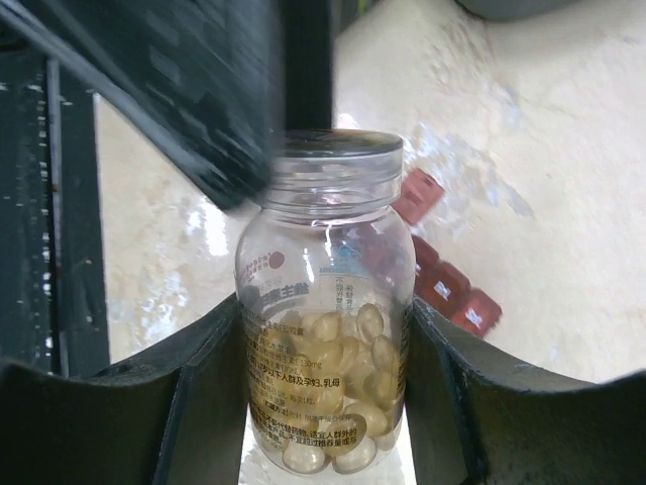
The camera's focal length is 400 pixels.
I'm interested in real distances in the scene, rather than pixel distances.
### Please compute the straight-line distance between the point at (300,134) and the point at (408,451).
Approximately 25.4 centimetres.

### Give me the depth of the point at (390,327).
Approximately 10.0 centimetres.

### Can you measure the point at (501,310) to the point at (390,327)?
Approximately 20.5 centimetres.

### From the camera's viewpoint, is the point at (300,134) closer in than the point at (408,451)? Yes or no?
Yes.

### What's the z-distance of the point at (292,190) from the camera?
Approximately 8.5 centimetres.

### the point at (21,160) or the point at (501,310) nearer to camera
The point at (501,310).

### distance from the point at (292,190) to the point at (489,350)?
Approximately 5.6 centimetres.

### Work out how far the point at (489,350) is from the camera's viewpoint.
Approximately 8.8 centimetres.

